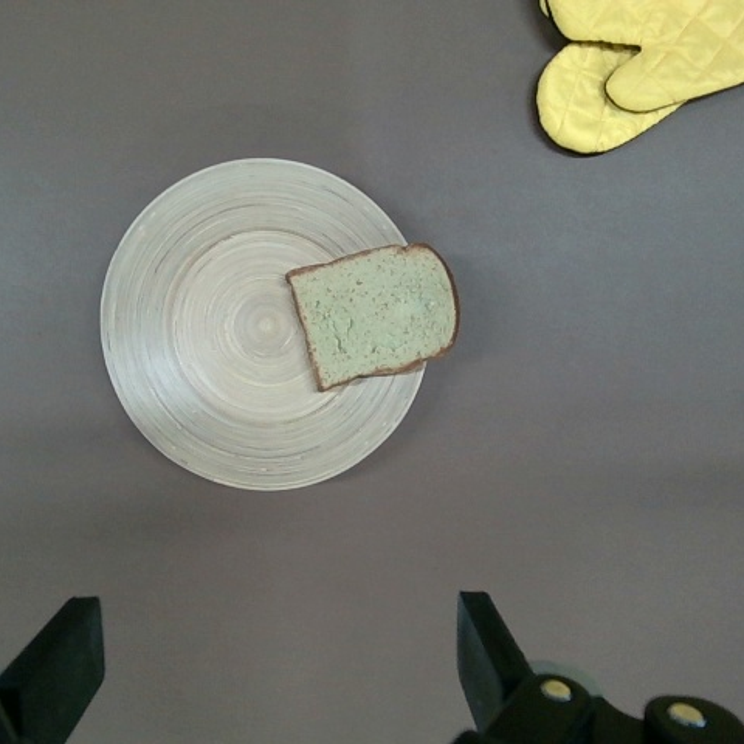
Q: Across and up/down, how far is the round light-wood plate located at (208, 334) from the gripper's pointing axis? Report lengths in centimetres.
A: left 9.9, up 6.9
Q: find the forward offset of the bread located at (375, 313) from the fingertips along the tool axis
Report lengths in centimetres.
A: 37.8
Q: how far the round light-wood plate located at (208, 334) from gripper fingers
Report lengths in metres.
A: 0.441
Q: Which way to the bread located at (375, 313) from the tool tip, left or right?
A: right
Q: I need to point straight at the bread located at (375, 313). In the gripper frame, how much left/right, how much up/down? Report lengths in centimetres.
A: right 5.8, up 8.7
